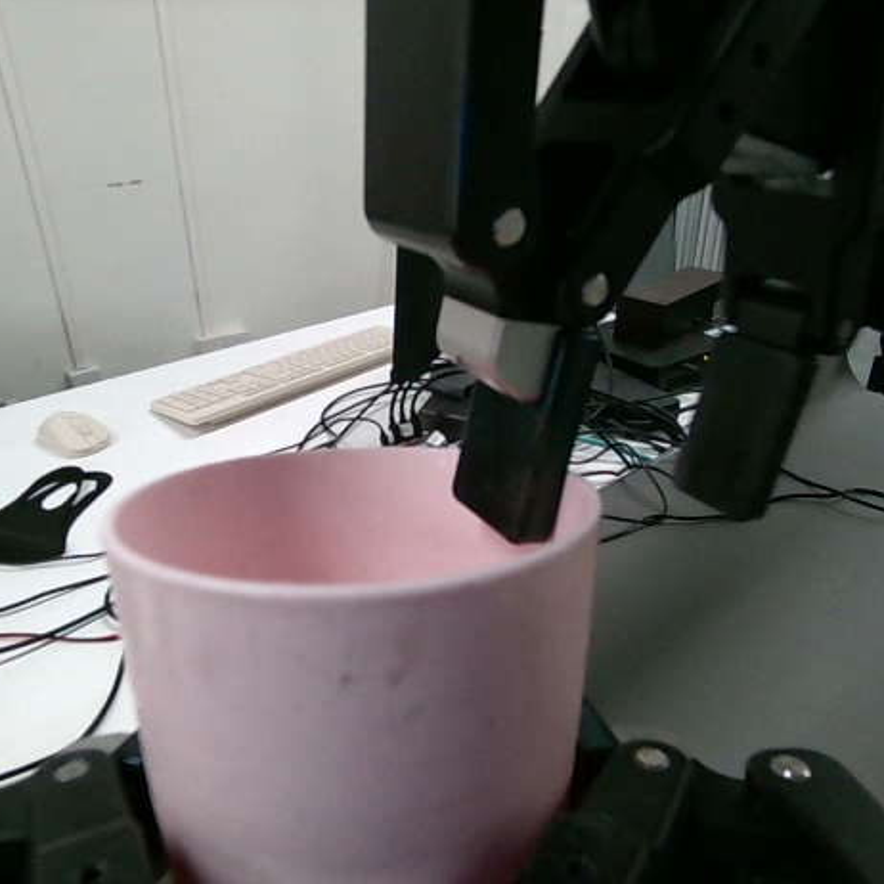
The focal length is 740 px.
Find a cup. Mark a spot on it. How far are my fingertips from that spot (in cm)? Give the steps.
Where the fingertips would meet: pixel (388, 713), depth ≈ 16.4 cm
Cup: pixel (362, 676), depth ≈ 7.7 cm
Ahead = object depth - fingertip depth = 7.7 - 16.4 = -8.7 cm
Right of the fingertips ≈ 0.3 cm
Down from the fingertips ≈ -3.7 cm
Straight-line distance = sqrt(ahead^2 + right^2 + down^2) = sqrt((-8.7)^2 + 0.3^2 + (-3.7)^2) = 9.5 cm
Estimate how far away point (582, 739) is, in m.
0.117
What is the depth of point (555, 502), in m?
0.119
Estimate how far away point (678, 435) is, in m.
0.947
